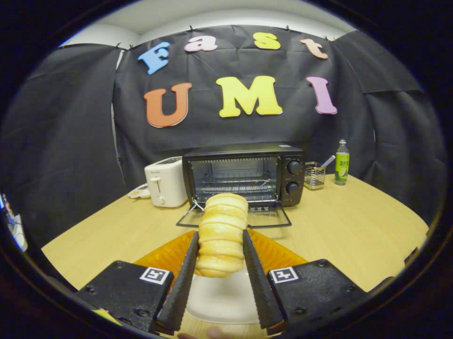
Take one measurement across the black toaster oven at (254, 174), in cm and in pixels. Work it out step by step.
True span ≈ 32.7 cm
Edge pixels: (183, 175), (304, 174)
Apparent span = √((304 - 183)² + (175 - 174)²) = 121 px
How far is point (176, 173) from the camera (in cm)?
46.2
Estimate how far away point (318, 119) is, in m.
0.693
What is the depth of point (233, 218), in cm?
14.2
